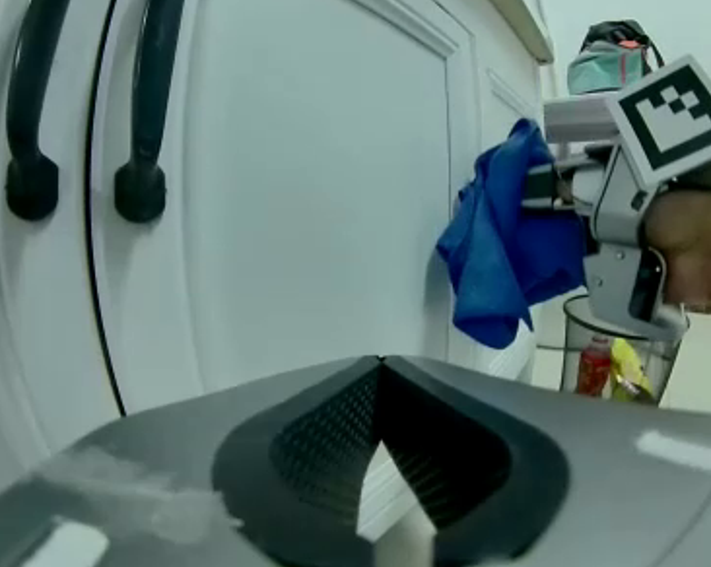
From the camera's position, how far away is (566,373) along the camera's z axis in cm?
50.1

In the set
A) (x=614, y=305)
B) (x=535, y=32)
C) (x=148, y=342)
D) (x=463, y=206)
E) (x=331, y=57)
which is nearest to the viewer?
(x=148, y=342)

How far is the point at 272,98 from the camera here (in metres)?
0.117

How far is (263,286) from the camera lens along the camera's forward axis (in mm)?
135

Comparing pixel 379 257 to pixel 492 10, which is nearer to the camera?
pixel 379 257

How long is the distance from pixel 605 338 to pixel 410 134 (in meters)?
0.529

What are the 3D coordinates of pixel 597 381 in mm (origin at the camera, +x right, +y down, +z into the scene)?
(455, 216, 472)

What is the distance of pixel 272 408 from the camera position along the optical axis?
7.9cm

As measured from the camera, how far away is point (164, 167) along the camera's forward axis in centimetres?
9.1

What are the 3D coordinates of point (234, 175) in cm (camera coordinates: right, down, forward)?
(-5.3, -4.4, 11.4)

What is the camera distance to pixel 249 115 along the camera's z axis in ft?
0.366

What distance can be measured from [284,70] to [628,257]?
0.222 metres

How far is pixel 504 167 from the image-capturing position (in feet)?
0.645

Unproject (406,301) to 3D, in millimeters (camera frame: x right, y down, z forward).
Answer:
(38, 14, 217)

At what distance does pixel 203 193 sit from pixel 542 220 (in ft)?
0.716

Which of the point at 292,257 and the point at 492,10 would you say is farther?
the point at 492,10

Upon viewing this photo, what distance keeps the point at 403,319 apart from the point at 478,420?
14.7 centimetres

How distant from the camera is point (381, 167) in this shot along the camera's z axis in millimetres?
174

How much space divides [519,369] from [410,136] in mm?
463

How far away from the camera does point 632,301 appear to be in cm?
14.1

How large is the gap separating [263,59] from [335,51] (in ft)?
0.158

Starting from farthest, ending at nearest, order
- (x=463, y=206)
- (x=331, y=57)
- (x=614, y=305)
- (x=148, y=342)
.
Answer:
(x=463, y=206)
(x=614, y=305)
(x=331, y=57)
(x=148, y=342)

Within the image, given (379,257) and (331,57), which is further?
(379,257)
